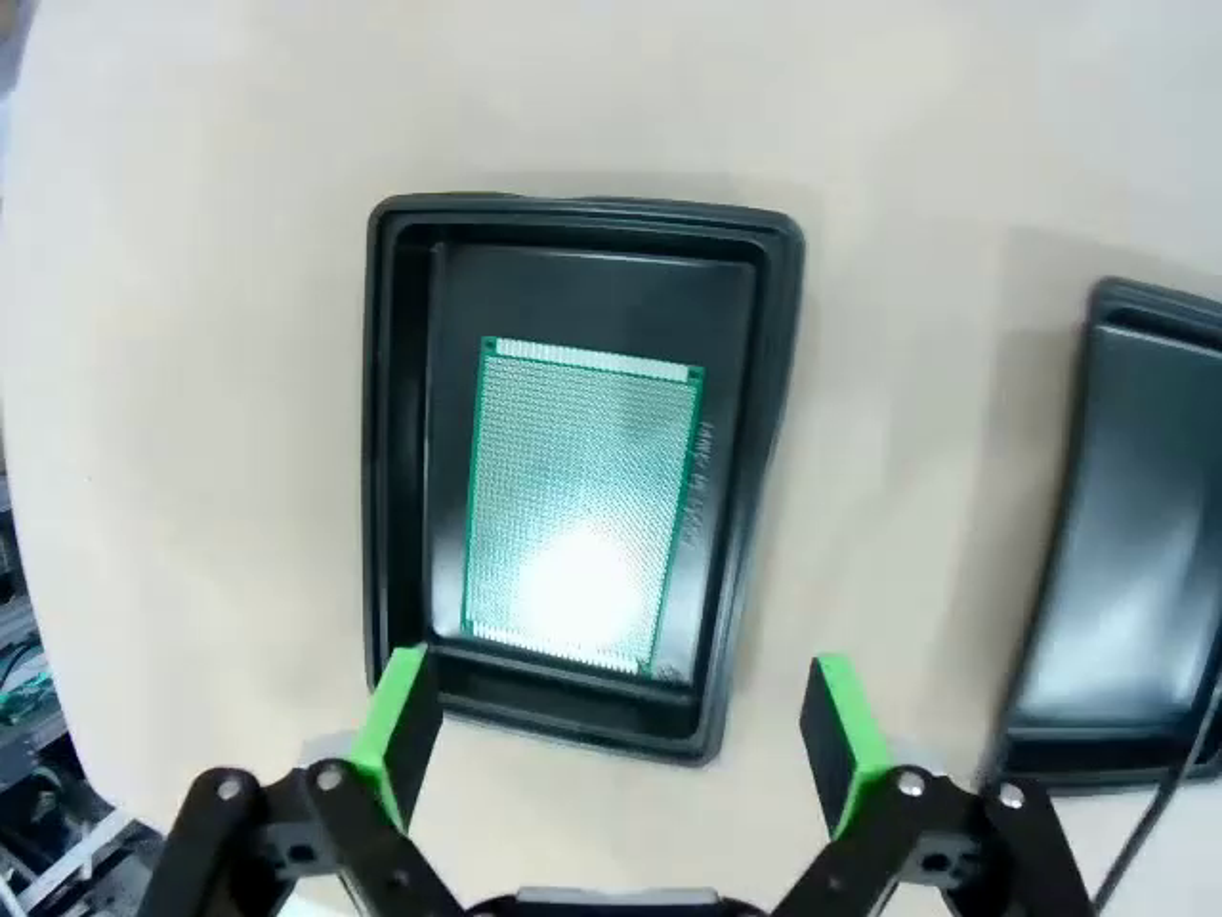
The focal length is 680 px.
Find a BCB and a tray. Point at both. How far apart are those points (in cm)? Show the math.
BCB: at (583, 505), depth ≈ 24.9 cm
Tray: at (392, 440), depth ≈ 23.4 cm
Difference across the image ≈ 7.1 cm
Depth difference = 24.9 − 23.4 = 1.5 cm
Total distance = √(difference across the image² + depth difference²) = √(7.1² + 1.5²) = 7.3 cm
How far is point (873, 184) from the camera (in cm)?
20.2
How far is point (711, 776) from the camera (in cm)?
26.8
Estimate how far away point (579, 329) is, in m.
0.233
